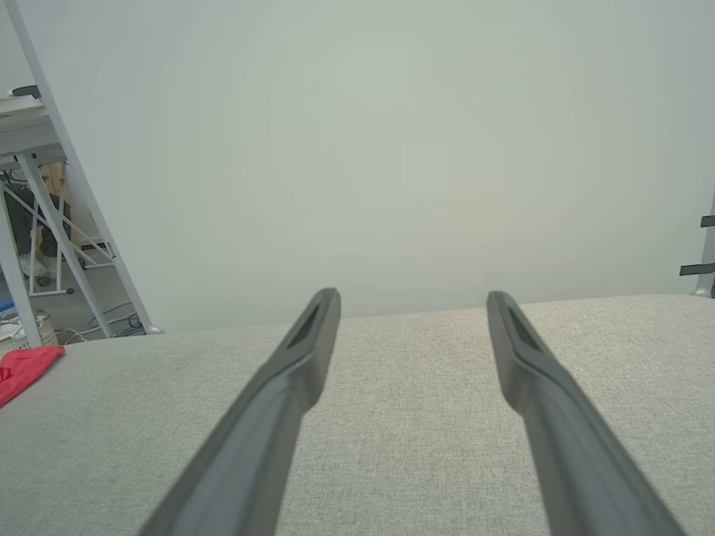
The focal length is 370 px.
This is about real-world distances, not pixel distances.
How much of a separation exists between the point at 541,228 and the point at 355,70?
1.366ft

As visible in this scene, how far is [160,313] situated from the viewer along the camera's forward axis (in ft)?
2.93

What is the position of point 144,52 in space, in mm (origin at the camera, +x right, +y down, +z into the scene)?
(-360, -367, 648)

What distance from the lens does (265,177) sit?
0.70 metres

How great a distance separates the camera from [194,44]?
0.62 metres

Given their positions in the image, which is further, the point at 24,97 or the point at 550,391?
the point at 24,97

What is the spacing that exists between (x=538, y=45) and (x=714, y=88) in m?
0.28

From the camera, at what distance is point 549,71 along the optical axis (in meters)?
0.53

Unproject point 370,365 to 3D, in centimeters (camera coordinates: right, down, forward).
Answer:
(1.4, 10.3, 38.8)

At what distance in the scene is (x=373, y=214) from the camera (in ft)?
2.24

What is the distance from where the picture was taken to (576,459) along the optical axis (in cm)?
5.7

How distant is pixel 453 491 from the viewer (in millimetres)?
239

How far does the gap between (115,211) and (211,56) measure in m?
0.39

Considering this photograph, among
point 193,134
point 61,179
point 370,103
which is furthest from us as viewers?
point 61,179

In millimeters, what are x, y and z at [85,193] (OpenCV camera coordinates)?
(-555, -153, 798)

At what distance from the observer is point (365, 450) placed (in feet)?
0.94

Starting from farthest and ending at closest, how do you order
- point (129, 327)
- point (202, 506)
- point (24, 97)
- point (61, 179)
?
point (61, 179) → point (129, 327) → point (24, 97) → point (202, 506)

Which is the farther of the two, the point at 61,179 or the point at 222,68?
the point at 61,179

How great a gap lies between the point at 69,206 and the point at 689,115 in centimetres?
303.5

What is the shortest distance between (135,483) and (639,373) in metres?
0.44

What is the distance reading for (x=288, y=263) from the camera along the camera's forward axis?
2.502ft

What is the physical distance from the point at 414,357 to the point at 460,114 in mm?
411

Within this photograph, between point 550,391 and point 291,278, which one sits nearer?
point 550,391
